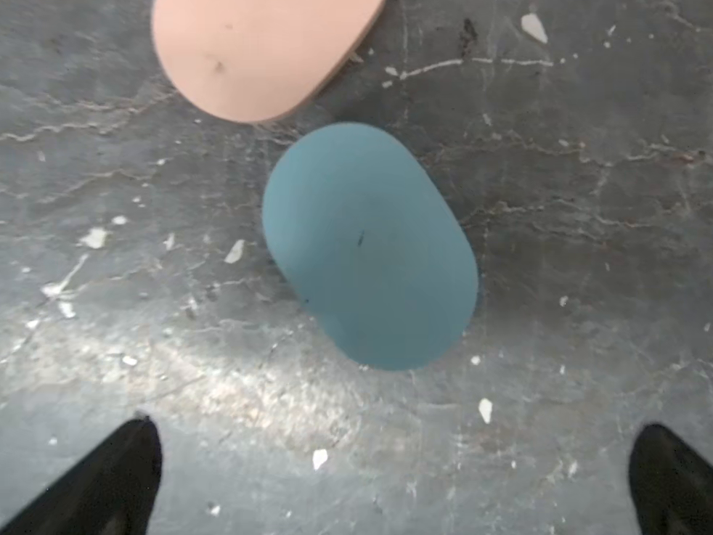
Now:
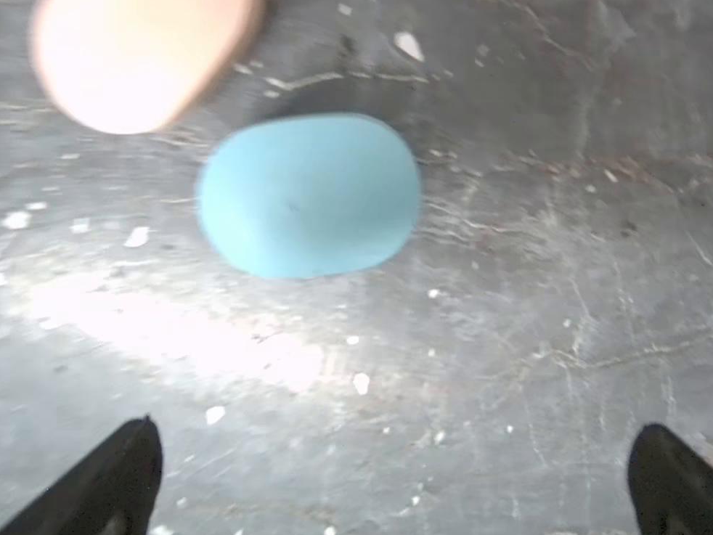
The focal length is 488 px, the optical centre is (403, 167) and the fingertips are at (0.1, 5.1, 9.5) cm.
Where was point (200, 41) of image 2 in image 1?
[340, 11]
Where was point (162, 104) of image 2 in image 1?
[295, 85]
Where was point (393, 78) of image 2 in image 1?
[518, 63]
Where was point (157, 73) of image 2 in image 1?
[290, 49]
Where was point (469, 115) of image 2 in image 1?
[598, 100]
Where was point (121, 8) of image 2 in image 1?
out of view
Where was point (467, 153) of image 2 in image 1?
[596, 142]
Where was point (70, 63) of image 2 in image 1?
[187, 42]
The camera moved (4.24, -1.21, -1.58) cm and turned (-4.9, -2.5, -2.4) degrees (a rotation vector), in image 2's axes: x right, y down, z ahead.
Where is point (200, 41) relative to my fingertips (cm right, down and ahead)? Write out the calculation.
In image 1: (340, 11)
Lens distortion: small
With the camera's turn undone = (340, 11) rotated by (4.9, 2.5, 2.4) degrees = (368, -38)
Disparity in x = 368 - 200 = 168 px
Pixels from centre = 368 - 403 = -35 px
Depth = (focal length * move right - pixels from centre * move ahead) / disparity = (488 * 4.24 - (-35) * (-1.58)) / 168 = (2069.12 - 55.3) / 168 = 2013.82 / 168 = 12.0 cm
Right of the camera: about -5.0 cm
Down from the camera: about -2.9 cm
From the fingertips = (right, down, depth) - fingertips = (-5.0, -2.9, 12.0) - (0.1, 5.1, 9.5) = (-5.1, -8.0, 2.5) cm
Between the fingers? no
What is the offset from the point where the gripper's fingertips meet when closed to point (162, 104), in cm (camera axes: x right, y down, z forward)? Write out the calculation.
In image 1: (295, 85)
Lens distortion: small
With the camera's turn undone = (295, 85) rotated by (4.9, 2.5, 2.4) degrees = (320, 38)
Disparity in x = 320 - 162 = 158 px
Pixels from centre = 320 - 403 = -83 px
Depth = (focal length * move right - pixels from centre * move ahead) / disparity = (488 * 4.24 - (-83) * (-1.58)) / 158 = (2069.12 - 131.14) / 158 = 1937.98 / 158 = 12.3 cm
Right of the camera = (x - centre x) * depth / focal length = (162 - 403) * 12.3 / 488 = -6.1 cm
Down from the camera = (y - centre y) * depth / focal length = (104 - 167) * 12.3 / 488 = -1.6 cm
From the fingertips = (right, down, depth) - fingertips = (-6.1, -1.6, 12.3) - (0.1, 5.1, 9.5) = (-6.2, -6.7, 2.8) cm
Between the fingers? no
